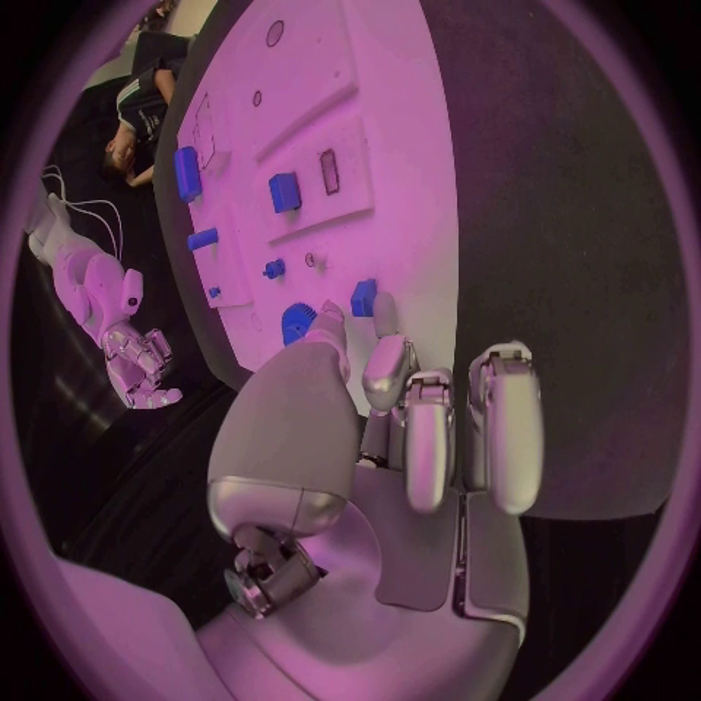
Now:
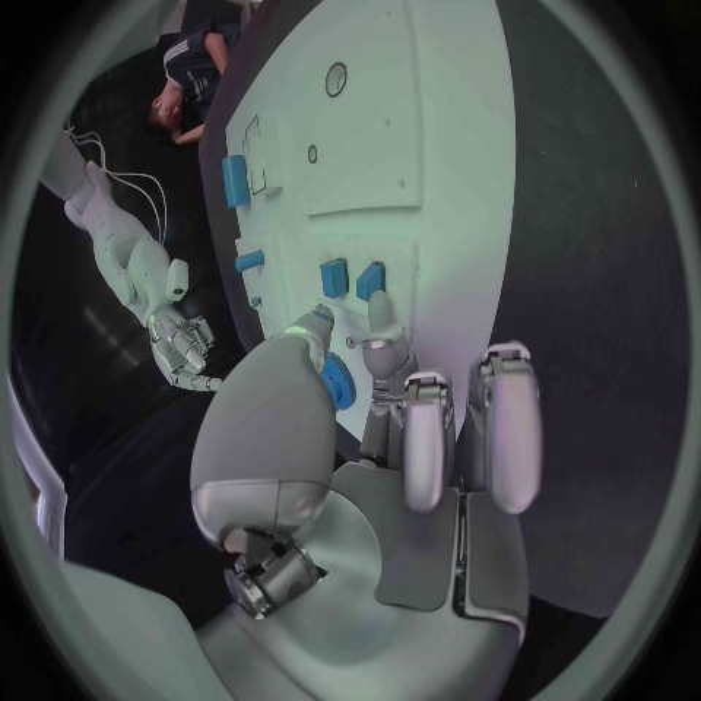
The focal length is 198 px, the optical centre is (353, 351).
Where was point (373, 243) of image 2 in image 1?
[319, 138]
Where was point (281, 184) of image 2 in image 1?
[230, 149]
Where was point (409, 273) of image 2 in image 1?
[358, 145]
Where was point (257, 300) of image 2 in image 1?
[215, 290]
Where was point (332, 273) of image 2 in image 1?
[281, 186]
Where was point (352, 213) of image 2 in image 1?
[297, 132]
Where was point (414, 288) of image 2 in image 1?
[366, 160]
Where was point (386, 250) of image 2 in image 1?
[332, 137]
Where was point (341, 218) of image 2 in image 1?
[287, 143]
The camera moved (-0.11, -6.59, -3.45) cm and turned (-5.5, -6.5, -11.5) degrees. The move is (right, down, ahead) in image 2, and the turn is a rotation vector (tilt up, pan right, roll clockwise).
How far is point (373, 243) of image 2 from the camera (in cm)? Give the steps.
Same point in image 1: (319, 138)
Lens distortion: too large to triangulate
Estimated depth ≈ 12.5 cm
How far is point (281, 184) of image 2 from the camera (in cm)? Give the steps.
Same point in image 1: (230, 149)
Lens distortion: too large to triangulate
Estimated depth ≈ 17.0 cm
